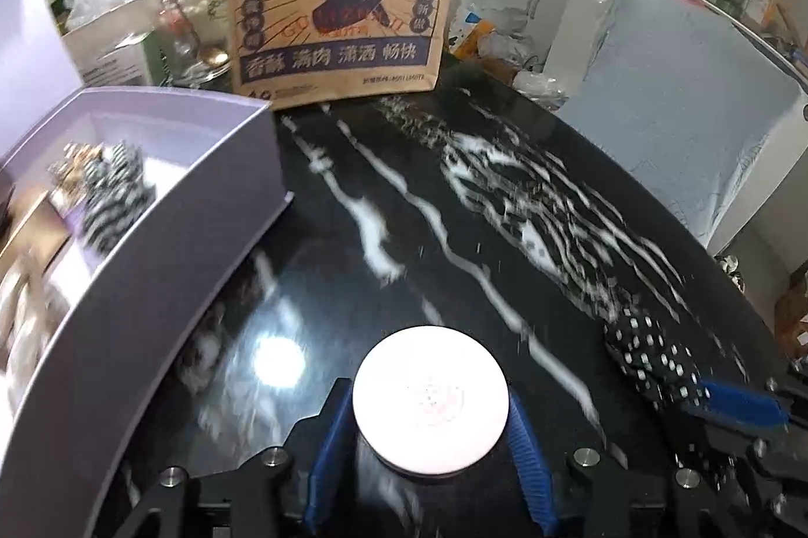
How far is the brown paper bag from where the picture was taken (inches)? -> 7.4in
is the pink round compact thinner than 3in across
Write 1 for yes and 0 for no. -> 1
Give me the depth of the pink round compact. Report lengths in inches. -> 4.2in
